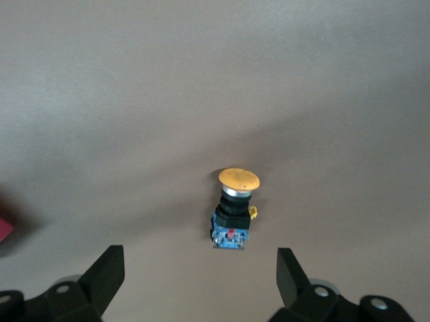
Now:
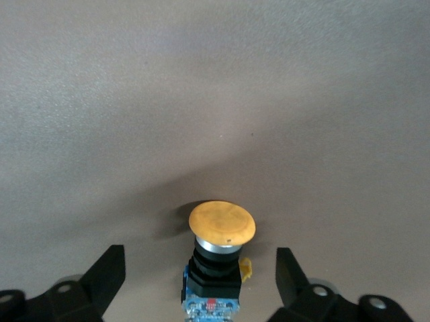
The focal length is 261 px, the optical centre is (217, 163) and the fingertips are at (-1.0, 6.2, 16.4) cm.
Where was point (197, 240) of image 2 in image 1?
[223, 189]
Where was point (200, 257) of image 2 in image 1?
[225, 200]
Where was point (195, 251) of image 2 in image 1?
[221, 197]
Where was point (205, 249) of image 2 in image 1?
[228, 194]
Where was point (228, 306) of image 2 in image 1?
[241, 235]
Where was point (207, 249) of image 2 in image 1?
[230, 194]
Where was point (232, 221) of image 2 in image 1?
[245, 177]
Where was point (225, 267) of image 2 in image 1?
[241, 207]
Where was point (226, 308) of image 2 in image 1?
[240, 236]
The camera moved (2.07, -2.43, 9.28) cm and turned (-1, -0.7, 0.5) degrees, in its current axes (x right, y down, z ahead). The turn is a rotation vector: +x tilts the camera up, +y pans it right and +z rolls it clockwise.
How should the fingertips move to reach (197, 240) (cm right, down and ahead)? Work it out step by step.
In image 1: (223, 189)
Lens distortion: small
Corrected for the turn = (223, 189) rotated by (1, 0.7, -0.5) degrees = (226, 184)
Parallax in y = 184 - 240 = -56 px
Pixels from centre = 184 - 163 = 21 px
Depth = (focal length * move down - pixels from centre * move ahead) / parallax = (261 * (-2.43) - 21 * 9.28) / (-56) = (-634.23 - 194.88) / (-56) = -829.11 / (-56) = 14.8 cm
Right of the camera = (x - centre x) * depth / focal length = (197 - 217) * 14.8 / 261 = -1.1 cm
Down from the camera = (y - centre y) * depth / focal length = (240 - 163) * 14.8 / 261 = 4.4 cm
Offset = (right, down, depth) - fingertips = (-1.1, 4.4, 14.8) - (-1.0, 6.2, 16.4) = (-0.1, -1.8, -1.6) cm
Between the fingers? no
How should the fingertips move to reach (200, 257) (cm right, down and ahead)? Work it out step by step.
In image 1: (225, 200)
Lens distortion: small
Corrected for the turn = (225, 200) rotated by (1, 0.7, -0.5) degrees = (228, 195)
Parallax in y = 195 - 257 = -62 px
Pixels from centre = 195 - 163 = 32 px
Depth = (focal length * move down - pixels from centre * move ahead) / parallax = (261 * (-2.43) - 32 * 9.28) / (-62) = (-634.23 - 296.96) / (-62) = -931.19 / (-62) = 15.0 cm
Right of the camera = (x - centre x) * depth / focal length = (200 - 217) * 15.0 / 261 = -1.0 cm
Down from the camera = (y - centre y) * depth / focal length = (257 - 163) * 15.0 / 261 = 5.4 cm
Offset = (right, down, depth) - fingertips = (-1.0, 5.4, 15.0) - (-1.0, 6.2, 16.4) = (0.0, -0.8, -1.4) cm
Between the fingers? yes
